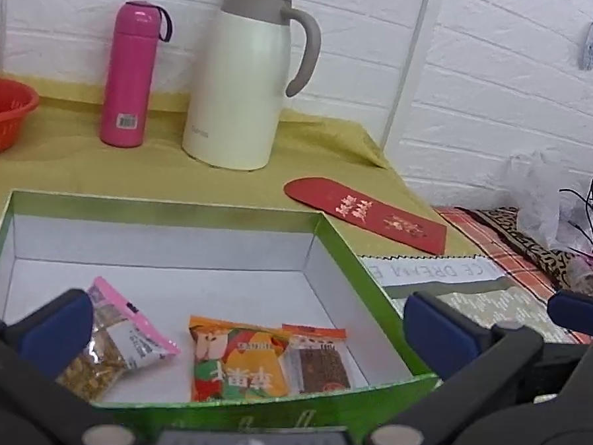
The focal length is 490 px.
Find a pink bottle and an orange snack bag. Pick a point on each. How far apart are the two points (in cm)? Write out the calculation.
Pink bottle: pixel (139, 21), depth ≈ 62.0 cm
Orange snack bag: pixel (238, 358), depth ≈ 32.2 cm
Gap in the image plane ≈ 36.0 cm
Depth gap = 62.0 - 32.2 = 29.8 cm
Straight-line distance = √(gap in the image plane² + depth gap²) = √(36.0² + 29.8²) = 46.7 cm
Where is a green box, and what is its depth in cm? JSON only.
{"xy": [248, 265], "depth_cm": 45.8}
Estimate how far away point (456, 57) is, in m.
0.87
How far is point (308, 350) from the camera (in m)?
0.37
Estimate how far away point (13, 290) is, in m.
0.35
